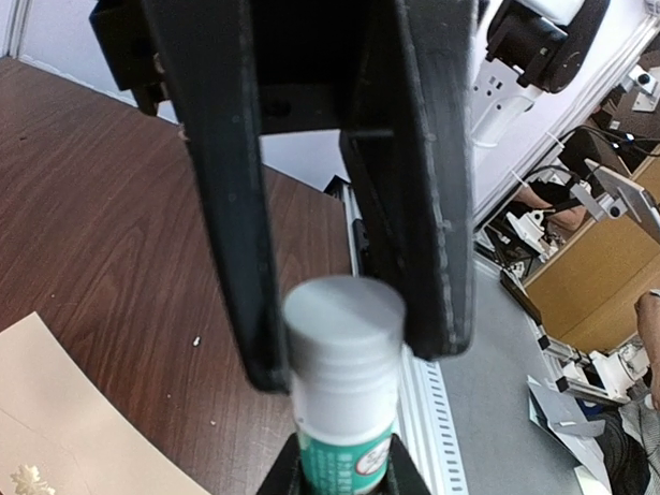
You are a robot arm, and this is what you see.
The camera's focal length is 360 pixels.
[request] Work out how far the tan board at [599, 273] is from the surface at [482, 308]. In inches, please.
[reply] 94 in
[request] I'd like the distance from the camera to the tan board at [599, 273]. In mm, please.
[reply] 2253 mm
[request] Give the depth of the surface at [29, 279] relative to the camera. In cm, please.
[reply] 24 cm
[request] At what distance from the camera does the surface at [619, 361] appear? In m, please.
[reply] 0.72 m
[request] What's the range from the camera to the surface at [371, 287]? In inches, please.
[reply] 2 in
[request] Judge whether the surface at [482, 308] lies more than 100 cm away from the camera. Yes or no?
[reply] no
